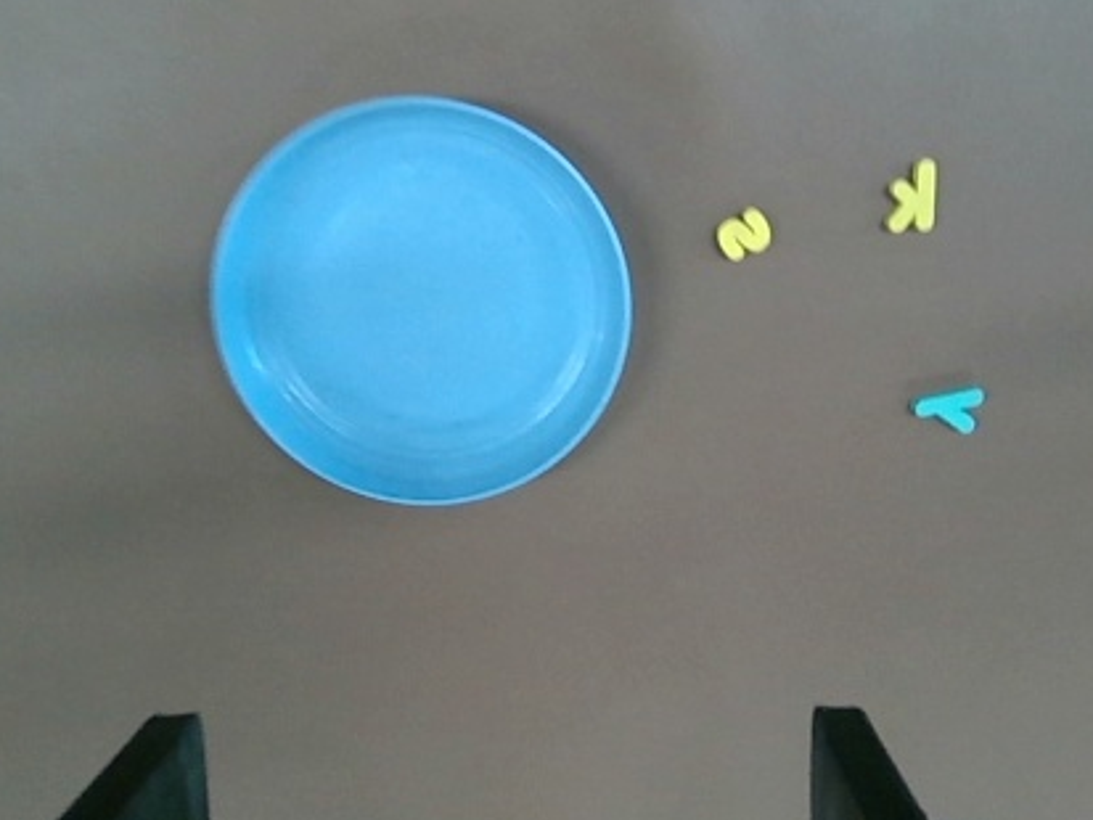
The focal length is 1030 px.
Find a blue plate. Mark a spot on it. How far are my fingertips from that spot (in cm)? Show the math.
Where the fingertips would meet: pixel (513, 729), depth: about 16.4 cm
Blue plate: pixel (419, 302), depth: about 50.4 cm
Forward = object depth - fingertip depth = 50.4 - 16.4 = 34.0 cm
Right of the fingertips: about -6.7 cm
Down from the fingertips: about -8.2 cm
Distance = sqrt(forward^2 + right^2 + down^2) = sqrt(34.0^2 + (-6.7)^2 + (-8.2)^2) = 35.6 cm
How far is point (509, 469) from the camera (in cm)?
51.3
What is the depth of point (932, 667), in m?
0.56
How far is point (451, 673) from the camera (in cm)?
55.9
